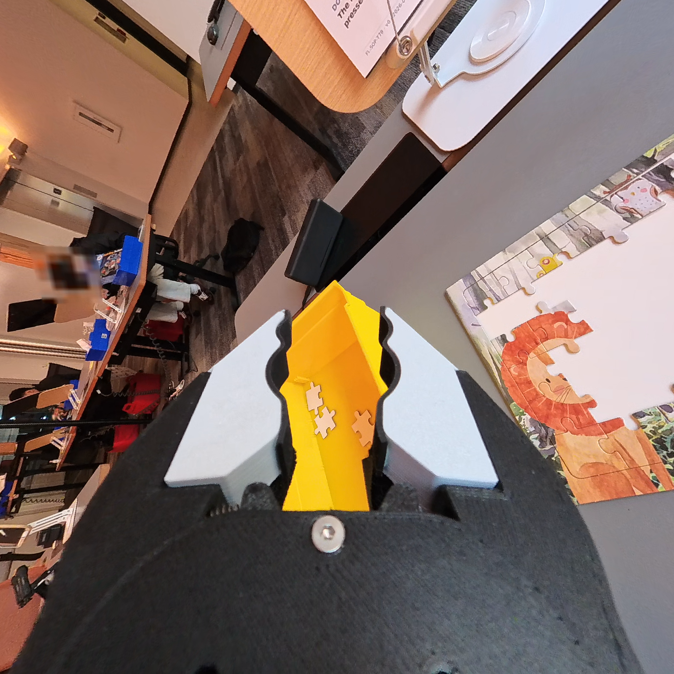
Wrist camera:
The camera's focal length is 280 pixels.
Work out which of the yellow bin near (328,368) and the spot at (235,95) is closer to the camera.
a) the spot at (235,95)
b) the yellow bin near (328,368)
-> b)
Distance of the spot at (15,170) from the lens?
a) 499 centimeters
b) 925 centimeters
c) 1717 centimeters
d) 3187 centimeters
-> a)
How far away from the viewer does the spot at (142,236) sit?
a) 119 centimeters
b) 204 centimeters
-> b)
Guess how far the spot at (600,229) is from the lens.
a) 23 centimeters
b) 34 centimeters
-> a)
